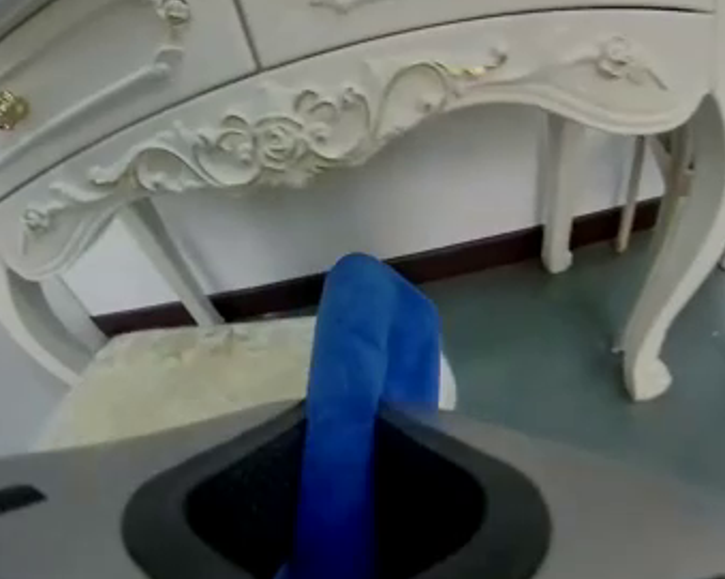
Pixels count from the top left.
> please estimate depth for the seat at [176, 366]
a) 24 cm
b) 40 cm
a)
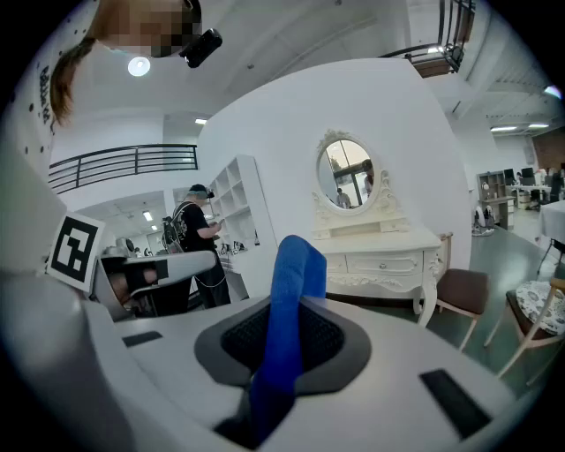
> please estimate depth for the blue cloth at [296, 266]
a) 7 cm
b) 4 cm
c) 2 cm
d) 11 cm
d)
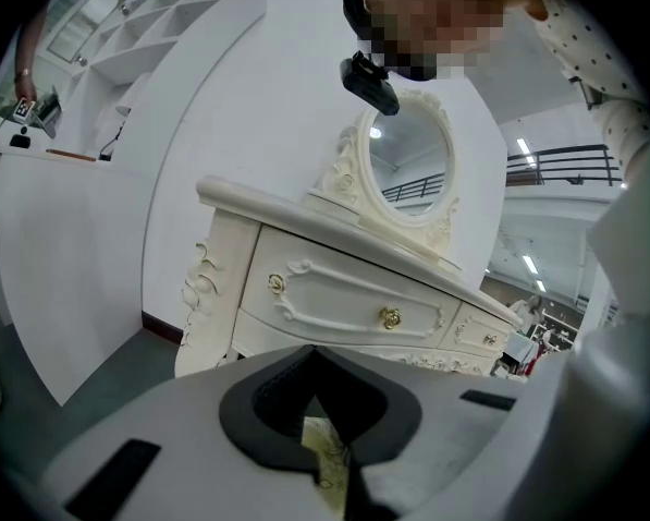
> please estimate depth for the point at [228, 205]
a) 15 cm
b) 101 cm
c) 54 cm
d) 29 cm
a)
